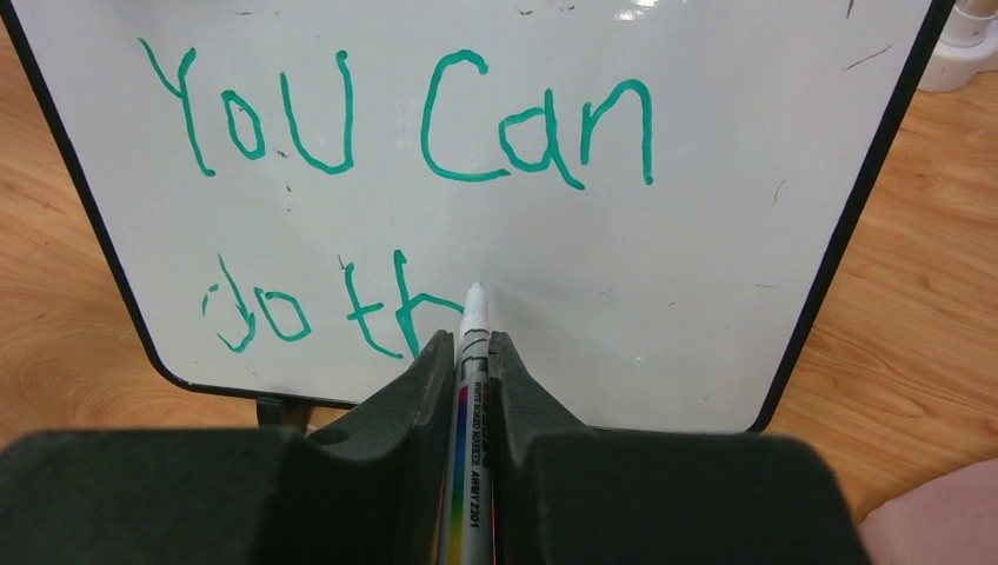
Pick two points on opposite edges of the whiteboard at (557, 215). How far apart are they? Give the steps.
Real size ≈ 32.2 cm
Edge pixels: (91, 215), (856, 215)
Apparent size = 856 - 91 = 765 px
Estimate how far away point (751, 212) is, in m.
0.194
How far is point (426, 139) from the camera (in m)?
0.194
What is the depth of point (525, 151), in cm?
19.2
